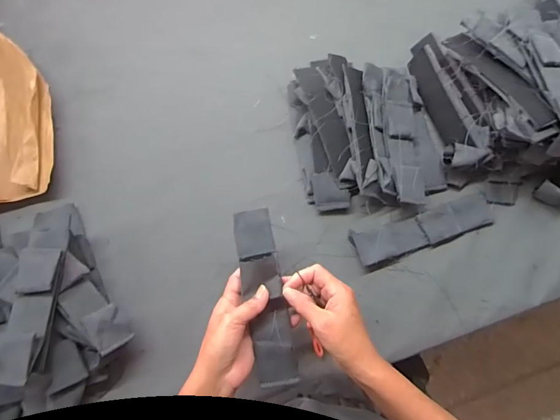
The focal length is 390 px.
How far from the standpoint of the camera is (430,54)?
0.590 meters

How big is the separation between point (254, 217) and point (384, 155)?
0.209 meters

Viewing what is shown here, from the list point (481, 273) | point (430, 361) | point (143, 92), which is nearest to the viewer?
point (481, 273)

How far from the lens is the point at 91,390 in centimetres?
51.7

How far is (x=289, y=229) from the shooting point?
1.862 ft

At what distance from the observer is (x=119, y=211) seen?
578mm

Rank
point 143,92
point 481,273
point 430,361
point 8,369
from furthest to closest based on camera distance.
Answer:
1. point 430,361
2. point 143,92
3. point 481,273
4. point 8,369

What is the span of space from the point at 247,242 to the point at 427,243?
0.256 metres

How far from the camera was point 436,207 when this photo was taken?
553 millimetres

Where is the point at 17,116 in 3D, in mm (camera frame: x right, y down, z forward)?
(-394, -140, 591)

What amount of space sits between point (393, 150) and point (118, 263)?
0.420 m

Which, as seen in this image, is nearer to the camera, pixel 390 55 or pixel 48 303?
pixel 48 303

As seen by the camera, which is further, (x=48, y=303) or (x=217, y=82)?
(x=217, y=82)

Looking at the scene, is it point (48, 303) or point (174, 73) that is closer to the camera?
point (48, 303)

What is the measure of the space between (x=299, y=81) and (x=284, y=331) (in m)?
0.362

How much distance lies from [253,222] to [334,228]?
150 mm

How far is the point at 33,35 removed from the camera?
64.7 centimetres

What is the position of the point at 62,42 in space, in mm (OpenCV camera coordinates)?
(-352, -271, 637)

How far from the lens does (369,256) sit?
53.2 cm

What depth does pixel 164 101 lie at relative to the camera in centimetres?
59.3

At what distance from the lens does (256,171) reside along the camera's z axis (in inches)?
22.75

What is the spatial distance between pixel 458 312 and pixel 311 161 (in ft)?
0.954

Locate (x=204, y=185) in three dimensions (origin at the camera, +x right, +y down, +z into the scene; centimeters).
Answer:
(-11.0, -3.6, 57.2)
